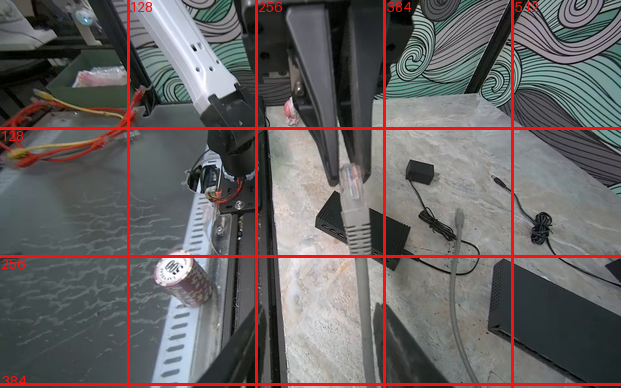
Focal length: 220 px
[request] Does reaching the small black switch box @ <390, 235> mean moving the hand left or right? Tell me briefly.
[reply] Pretty sure it's right.
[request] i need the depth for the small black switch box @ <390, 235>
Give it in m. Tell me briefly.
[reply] The depth is 0.34 m.
